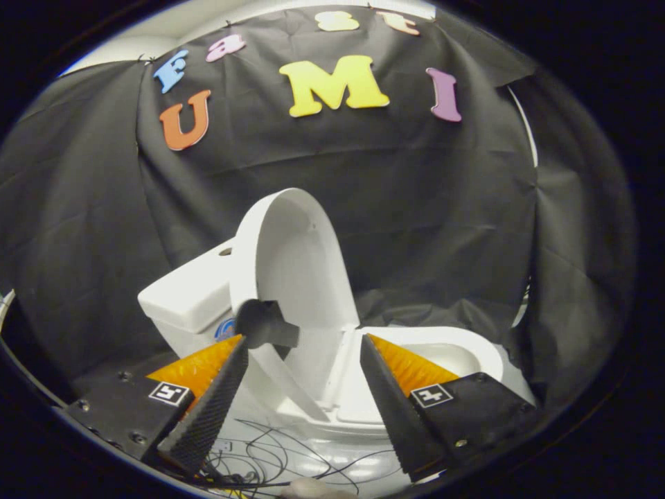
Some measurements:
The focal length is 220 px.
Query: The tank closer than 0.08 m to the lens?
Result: No.
